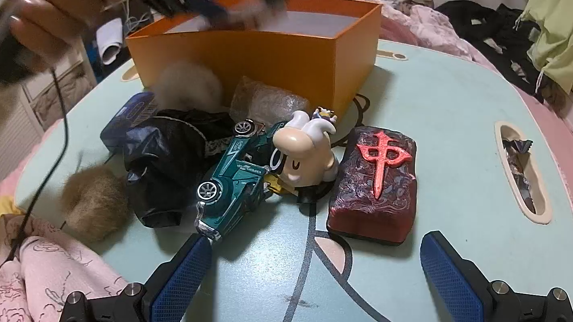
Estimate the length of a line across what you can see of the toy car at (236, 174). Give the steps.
Actual span ~ 2.8 cm
Opposite edges: (218, 163), (263, 191)
Span in pixels = sqrt((263 - 218)**2 + (191 - 163)**2) = 53 px
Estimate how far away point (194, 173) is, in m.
0.130
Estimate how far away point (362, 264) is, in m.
0.105
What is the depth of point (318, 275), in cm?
10.4
